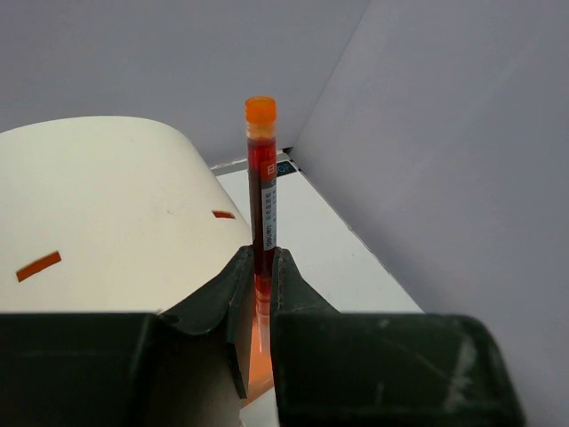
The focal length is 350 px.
Between the spot at (311, 217) and the spot at (552, 115), which is at greater depth?
It's the spot at (311, 217).
Guess how far the spot at (246, 181) is from the lens.
It's roughly 64.5 cm from the lens.
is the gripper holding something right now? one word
Yes
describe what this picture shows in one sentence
A dark two-fingered gripper holds an upright tube of dark red liquid with an orange cap, with a large off-white rounded object and grey walls behind it.
Work out how far the spot at (105, 260) is from the camera's viewpoint.
Close to 18.8 cm.
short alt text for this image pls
Gripper holding a capped tube
Guess how far the point located at (260, 197) is from the lens.
It's roughly 12.0 cm from the lens.
